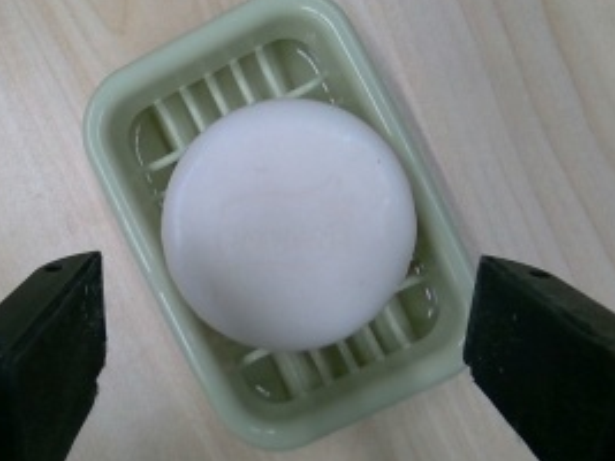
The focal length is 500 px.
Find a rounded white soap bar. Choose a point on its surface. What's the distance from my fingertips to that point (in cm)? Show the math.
Where the fingertips would meet: at (276, 273), depth ≈ 11.2 cm
Rounded white soap bar: at (289, 222), depth ≈ 12.1 cm
Ahead = object depth - fingertip depth = 12.1 - 11.2 = 0.9 cm
Right of the fingertips ≈ 0.4 cm
Down from the fingertips ≈ -1.2 cm
Straight-line distance = √(ahead² + right² + down²) = √(0.9² + 0.4² + (-1.2)²) = 1.6 cm
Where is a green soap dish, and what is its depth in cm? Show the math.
Location: (279, 49)
Opposite edges: (191, 32), (380, 410)
Apparent size = √((380 - 191)² + (410 - 32)²) = 423 px
Physical size ≈ 12.0 cm
Depth = focal length · physical size / apparent size = 500 · 12.0 / 423 = 14.2 cm
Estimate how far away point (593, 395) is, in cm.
6.7
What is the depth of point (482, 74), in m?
0.168
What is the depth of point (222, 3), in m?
0.174
